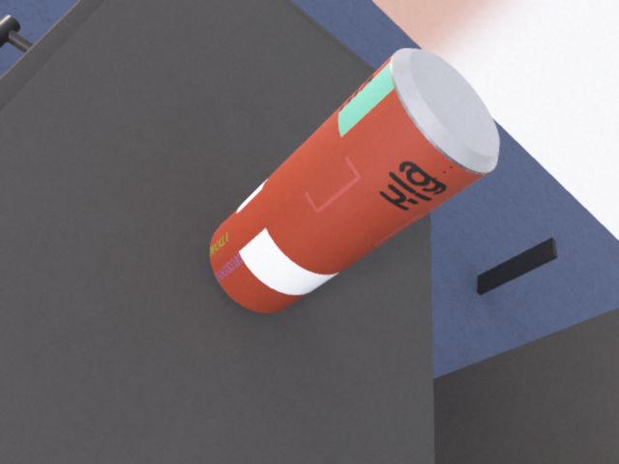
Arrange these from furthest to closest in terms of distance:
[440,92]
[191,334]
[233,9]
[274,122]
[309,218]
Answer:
[233,9] > [274,122] > [191,334] > [309,218] > [440,92]

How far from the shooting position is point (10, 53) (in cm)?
200.7

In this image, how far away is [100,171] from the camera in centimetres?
23.7

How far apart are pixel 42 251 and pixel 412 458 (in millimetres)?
204

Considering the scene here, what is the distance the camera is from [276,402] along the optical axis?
0.771ft

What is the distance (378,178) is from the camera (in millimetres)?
176

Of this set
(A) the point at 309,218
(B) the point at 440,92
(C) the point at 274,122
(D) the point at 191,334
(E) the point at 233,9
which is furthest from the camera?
(E) the point at 233,9

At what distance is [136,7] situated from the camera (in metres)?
0.309

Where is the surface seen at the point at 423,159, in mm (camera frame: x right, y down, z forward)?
(36, -23, 165)

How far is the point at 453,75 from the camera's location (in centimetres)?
18.8

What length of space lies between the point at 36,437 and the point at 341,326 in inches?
6.17

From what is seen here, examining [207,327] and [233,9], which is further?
[233,9]

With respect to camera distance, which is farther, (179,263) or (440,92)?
(179,263)

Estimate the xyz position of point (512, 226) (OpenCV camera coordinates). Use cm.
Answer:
(158.8, -4.2, 405.7)

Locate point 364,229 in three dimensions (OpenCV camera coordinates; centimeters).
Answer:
(2.0, -0.1, 19.3)

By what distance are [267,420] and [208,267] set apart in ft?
0.247

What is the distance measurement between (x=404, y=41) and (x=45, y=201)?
15.629ft

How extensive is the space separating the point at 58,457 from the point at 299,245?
112mm

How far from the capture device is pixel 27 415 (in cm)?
17.4

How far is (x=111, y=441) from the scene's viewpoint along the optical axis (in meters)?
0.186

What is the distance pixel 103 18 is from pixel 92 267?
15.4 centimetres

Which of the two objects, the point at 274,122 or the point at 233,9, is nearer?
the point at 274,122

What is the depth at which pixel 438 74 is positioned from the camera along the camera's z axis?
0.589ft
